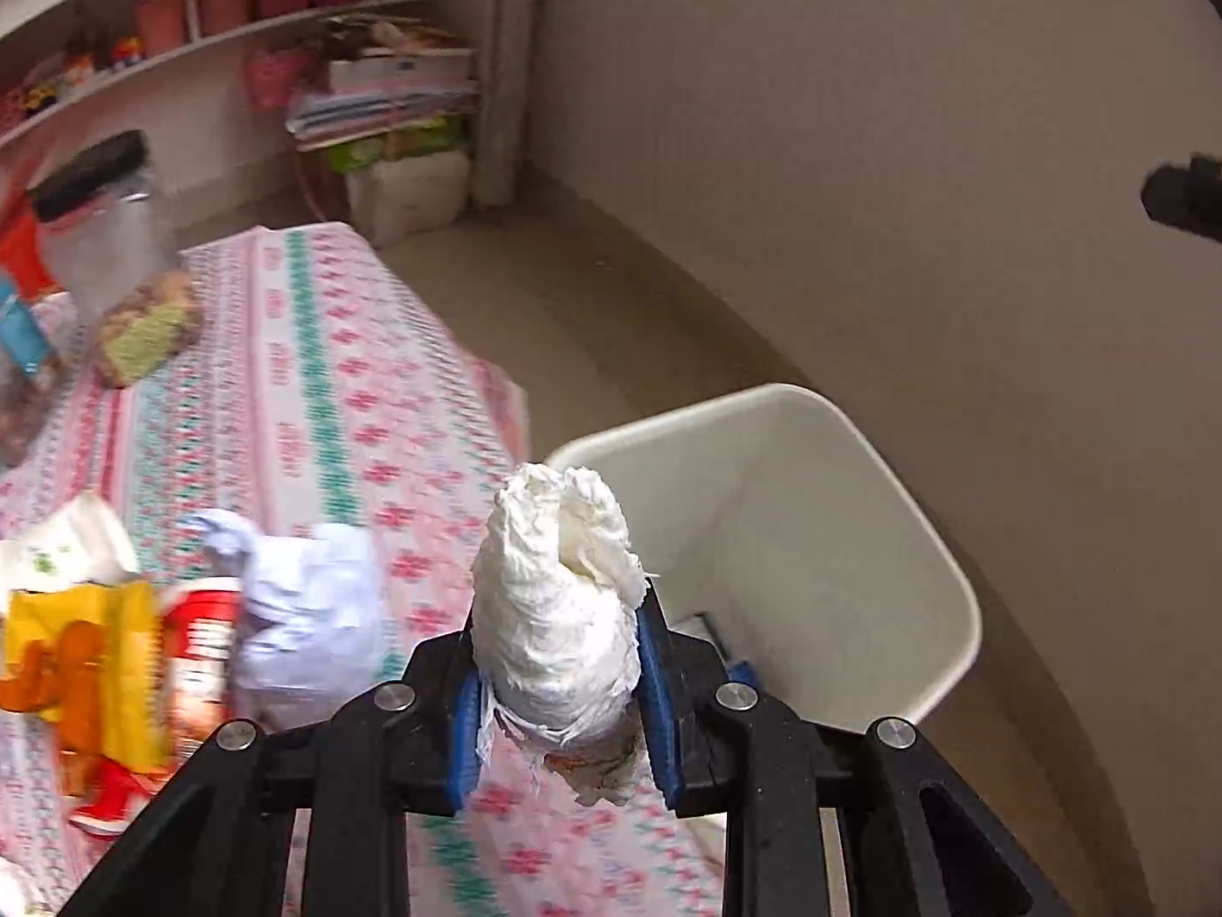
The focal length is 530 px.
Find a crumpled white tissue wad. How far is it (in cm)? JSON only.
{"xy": [554, 612], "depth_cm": 8.0}
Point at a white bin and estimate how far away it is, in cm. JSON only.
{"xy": [905, 534], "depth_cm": 29.2}
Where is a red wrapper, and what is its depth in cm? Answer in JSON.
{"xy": [202, 656], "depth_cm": 13.9}
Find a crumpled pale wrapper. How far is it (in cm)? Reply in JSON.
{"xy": [310, 612], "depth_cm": 15.9}
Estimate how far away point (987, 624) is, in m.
0.463
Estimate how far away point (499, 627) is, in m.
0.083
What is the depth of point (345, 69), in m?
0.616
